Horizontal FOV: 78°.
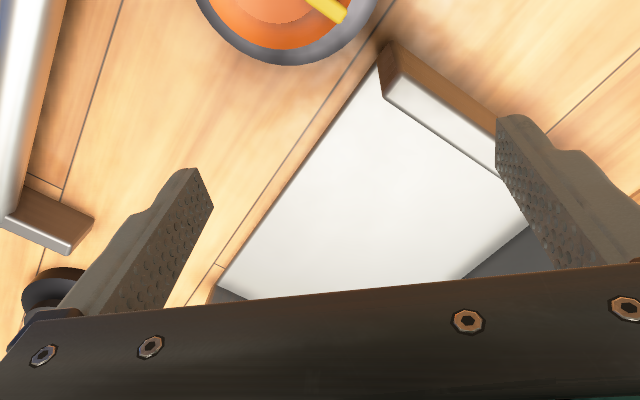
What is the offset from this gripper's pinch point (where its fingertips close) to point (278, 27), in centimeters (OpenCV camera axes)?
(-2.9, -7.2, 4.5)

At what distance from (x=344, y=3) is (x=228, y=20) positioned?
5.8cm

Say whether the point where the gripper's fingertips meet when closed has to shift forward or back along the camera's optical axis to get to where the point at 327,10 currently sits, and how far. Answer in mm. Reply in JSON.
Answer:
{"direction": "forward", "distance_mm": 31}

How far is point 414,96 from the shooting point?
0.603 ft

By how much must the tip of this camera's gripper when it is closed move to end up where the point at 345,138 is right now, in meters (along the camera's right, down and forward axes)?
(0.009, -0.027, 0.109)

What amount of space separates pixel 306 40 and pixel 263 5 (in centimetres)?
2.6

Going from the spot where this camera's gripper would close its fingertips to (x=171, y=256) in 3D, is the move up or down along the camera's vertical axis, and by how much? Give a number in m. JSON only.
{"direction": "down", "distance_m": 0.031}

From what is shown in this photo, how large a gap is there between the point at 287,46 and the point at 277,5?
0.070 ft

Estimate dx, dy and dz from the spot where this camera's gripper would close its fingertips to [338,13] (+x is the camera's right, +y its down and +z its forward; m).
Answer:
(0.000, -0.073, 0.032)

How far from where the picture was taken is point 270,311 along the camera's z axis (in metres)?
0.07

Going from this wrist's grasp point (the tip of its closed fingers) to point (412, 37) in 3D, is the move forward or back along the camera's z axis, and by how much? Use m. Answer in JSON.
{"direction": "forward", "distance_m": 0.078}

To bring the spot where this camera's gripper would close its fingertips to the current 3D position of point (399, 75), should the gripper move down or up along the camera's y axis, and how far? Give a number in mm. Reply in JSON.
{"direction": "up", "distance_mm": 43}

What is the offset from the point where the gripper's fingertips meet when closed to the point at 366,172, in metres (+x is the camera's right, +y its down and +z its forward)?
(0.024, -0.006, 0.122)

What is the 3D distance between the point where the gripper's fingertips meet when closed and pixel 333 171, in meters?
0.12

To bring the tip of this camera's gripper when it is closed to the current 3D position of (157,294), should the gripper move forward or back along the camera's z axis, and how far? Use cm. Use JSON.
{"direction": "back", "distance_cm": 3.2}

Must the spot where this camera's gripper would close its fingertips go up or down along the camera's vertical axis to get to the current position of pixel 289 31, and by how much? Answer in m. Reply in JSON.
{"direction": "up", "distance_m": 0.071}

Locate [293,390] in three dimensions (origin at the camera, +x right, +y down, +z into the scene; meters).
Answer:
(-0.004, 0.026, 0.054)

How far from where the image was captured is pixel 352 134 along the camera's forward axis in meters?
0.26

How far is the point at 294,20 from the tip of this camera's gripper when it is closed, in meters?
0.09

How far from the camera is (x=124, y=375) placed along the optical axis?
0.06 m
